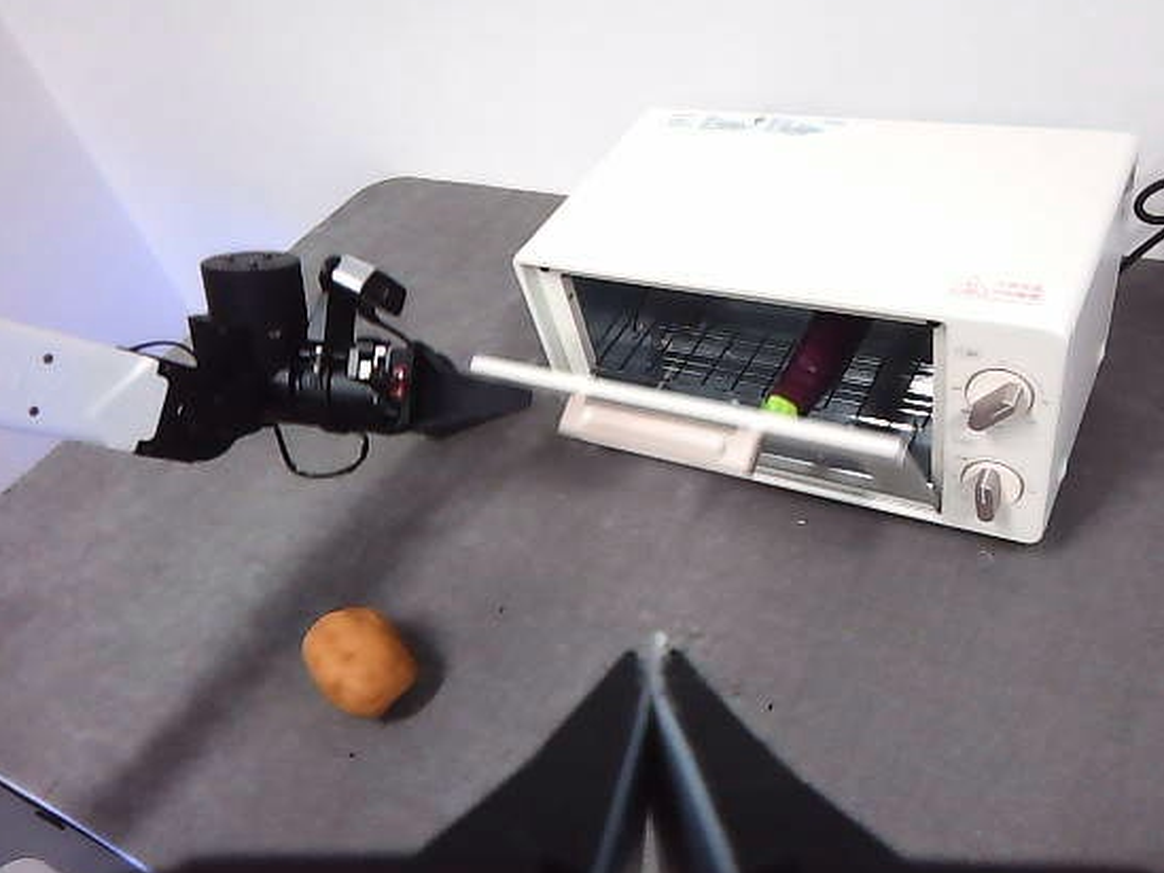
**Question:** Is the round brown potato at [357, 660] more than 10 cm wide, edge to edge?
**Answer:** No.

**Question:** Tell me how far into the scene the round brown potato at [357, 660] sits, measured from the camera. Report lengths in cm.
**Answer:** Roughly 63 cm.

